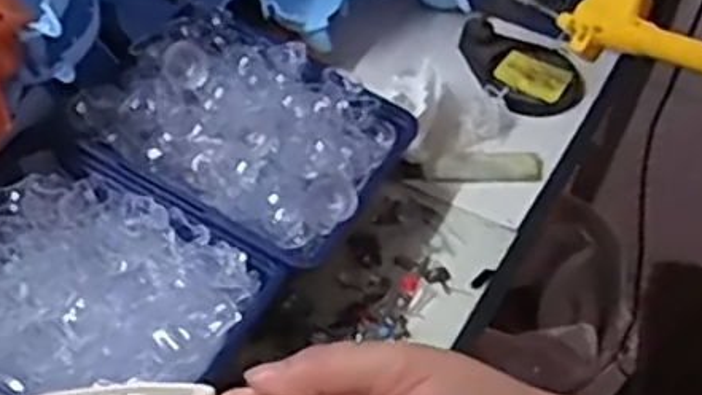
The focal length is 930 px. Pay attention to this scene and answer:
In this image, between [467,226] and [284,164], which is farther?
[467,226]

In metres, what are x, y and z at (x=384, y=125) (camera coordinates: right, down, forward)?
(0.019, -0.042, 0.559)

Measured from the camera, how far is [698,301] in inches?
43.95

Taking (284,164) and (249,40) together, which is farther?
(249,40)

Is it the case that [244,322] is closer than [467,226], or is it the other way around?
[244,322]

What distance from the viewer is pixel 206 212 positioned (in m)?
0.49

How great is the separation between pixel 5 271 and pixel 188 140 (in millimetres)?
117

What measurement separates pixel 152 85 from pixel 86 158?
53mm

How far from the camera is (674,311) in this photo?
112.7cm

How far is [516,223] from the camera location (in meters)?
0.59

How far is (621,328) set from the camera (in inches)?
41.54

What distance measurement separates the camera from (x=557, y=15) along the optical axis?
61.4cm

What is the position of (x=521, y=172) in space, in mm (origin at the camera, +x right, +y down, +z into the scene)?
(110, -15, 615)

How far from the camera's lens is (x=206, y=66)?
1.729ft

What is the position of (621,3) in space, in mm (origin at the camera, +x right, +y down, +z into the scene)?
(158, -112, 566)

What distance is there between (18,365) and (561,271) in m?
0.74

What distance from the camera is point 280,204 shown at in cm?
48.7

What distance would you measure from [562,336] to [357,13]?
16.38 inches

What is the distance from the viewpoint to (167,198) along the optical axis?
1.620 ft

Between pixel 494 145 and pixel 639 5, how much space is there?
0.12 metres

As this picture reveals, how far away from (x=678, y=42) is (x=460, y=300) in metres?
0.19
